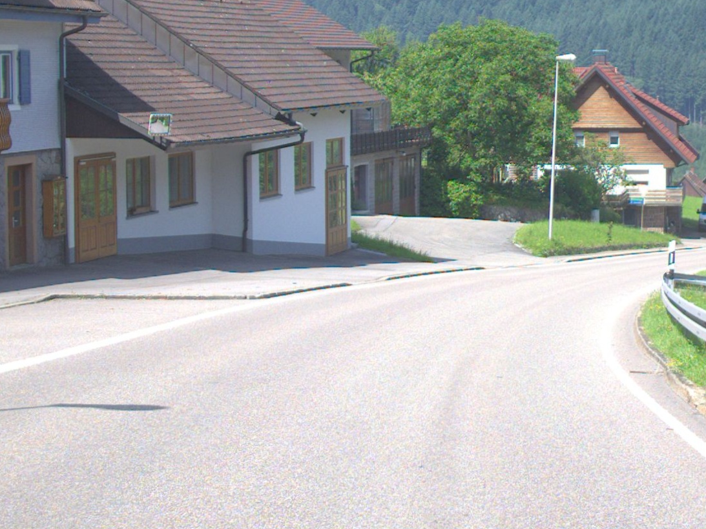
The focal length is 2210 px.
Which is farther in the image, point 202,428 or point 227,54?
point 227,54

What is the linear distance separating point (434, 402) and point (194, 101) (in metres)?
39.5

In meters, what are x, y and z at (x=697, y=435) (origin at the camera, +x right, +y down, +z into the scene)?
(2.53, 1.25, 16.18)

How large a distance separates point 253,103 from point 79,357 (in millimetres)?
38883

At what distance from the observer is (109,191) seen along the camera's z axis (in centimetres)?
5486

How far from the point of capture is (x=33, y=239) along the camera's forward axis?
51.0 metres

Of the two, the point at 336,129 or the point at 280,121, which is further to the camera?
the point at 336,129

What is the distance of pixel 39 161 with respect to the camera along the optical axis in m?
51.2

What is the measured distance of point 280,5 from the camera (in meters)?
76.9

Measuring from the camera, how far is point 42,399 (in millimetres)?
17784

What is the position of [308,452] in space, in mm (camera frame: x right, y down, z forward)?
(-286, 1202, 14241)

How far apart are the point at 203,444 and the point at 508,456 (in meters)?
2.01

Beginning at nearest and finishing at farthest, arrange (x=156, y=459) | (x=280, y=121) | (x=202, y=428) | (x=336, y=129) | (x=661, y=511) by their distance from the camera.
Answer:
(x=661, y=511)
(x=156, y=459)
(x=202, y=428)
(x=280, y=121)
(x=336, y=129)

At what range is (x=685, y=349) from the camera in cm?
2665

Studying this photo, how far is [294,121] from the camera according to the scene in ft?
202

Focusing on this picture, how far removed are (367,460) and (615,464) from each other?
1.56m

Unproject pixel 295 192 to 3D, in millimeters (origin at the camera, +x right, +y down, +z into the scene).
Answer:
(-1737, -2169, 67013)

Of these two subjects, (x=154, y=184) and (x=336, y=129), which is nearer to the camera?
(x=154, y=184)

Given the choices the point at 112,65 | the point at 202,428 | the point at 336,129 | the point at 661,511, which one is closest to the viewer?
the point at 661,511

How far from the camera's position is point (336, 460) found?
13.8 meters

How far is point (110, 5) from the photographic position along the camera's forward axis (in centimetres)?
5302

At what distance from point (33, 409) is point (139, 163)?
133 ft

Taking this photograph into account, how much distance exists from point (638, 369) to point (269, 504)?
13.2m
